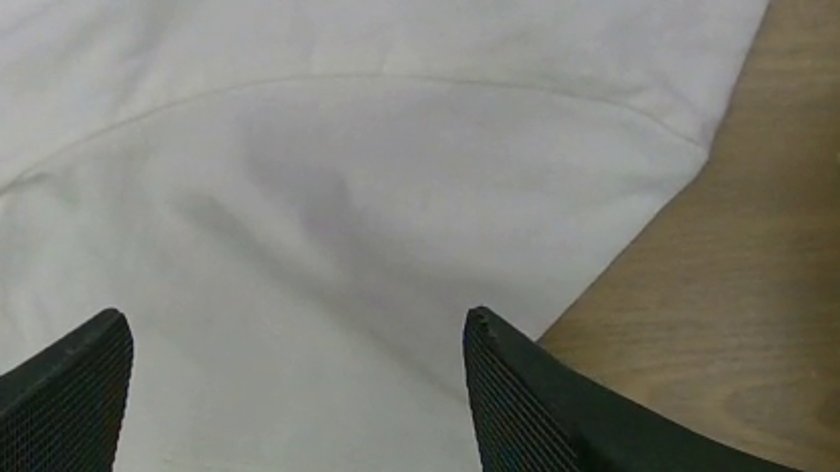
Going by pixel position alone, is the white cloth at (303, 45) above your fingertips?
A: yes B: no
A
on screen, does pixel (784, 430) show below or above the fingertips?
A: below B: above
A
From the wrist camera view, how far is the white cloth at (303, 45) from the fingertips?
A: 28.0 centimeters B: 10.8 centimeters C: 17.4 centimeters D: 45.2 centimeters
B
